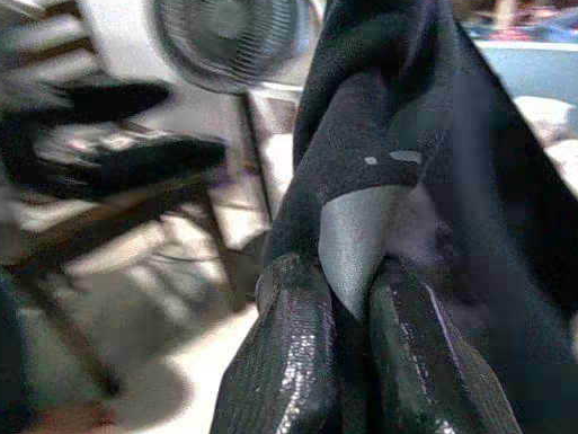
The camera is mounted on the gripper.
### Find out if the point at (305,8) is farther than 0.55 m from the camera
Yes

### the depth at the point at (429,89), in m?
0.117 m

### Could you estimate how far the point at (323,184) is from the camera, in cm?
9.0 cm

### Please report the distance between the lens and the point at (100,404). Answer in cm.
96.4 cm

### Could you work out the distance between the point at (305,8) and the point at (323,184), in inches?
31.7 in

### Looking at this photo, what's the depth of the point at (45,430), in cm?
88.0 cm

